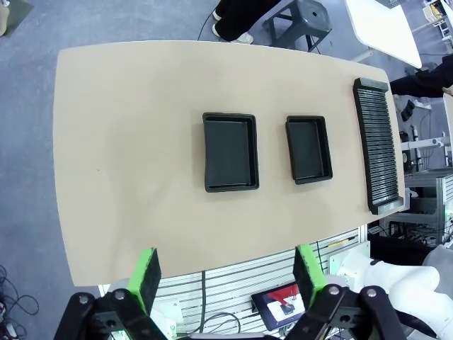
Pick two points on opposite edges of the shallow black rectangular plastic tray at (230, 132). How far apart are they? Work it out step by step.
True span ≈ 12.7 cm
Opposite edges: (205, 152), (256, 151)
Apparent span = √((256 − 205)² + (152 − 151)²) = 51 px
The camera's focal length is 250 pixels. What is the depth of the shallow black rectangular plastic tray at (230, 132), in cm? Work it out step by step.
Distance from the camera = focal length × true span ÷ apparent span = 250 × 12.7 ÷ 51 = 62.3 cm
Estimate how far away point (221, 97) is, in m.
0.640
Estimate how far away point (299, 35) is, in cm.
146.3
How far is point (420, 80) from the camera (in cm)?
158.7
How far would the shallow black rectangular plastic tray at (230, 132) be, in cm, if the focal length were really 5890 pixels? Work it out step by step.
Distance from the camera = focal length × true span ÷ apparent span = 5890 × 12.7 ÷ 51 = 1466.7 cm
